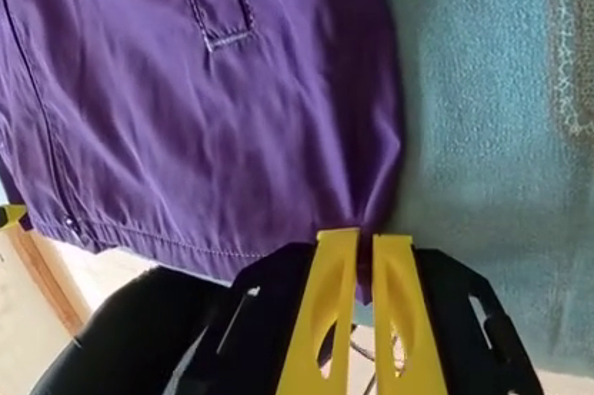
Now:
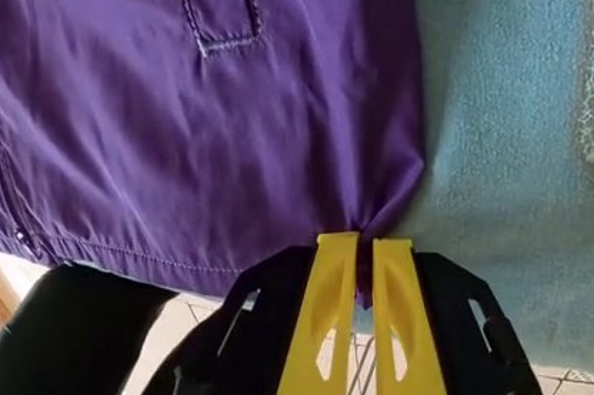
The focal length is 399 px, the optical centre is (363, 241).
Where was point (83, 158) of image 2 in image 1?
[121, 150]
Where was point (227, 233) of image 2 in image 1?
[235, 217]
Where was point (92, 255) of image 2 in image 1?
[128, 240]
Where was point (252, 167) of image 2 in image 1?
[255, 154]
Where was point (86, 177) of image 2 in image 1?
[124, 167]
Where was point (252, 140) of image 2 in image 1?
[254, 128]
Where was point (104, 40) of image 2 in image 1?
[138, 43]
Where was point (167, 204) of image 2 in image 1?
[185, 189]
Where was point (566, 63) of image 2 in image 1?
[536, 31]
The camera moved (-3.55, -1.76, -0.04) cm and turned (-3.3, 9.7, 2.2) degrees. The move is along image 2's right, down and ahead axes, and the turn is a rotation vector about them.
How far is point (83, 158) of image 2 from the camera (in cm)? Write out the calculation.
Match in image 1: (121, 150)
Lens distortion: too large to triangulate
Depth ~ 20.5 cm
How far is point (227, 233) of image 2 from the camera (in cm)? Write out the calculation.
Match in image 1: (235, 217)
Lens distortion: small
Corrected for the turn = (235, 217) rotated by (3.3, -9.7, -2.2) degrees = (153, 198)
Shift in x = 153 - 227 = -74 px
Pixels from centre = 153 - 363 = -210 px
Depth = (focal length * move right - pixels from centre * move ahead) / shift = (399 * (-3.55) - (-210) * (-0.04)) / (-74) = (-1416.45 - 8.4) / (-74) = -1424.85 / (-74) = 19.3 cm
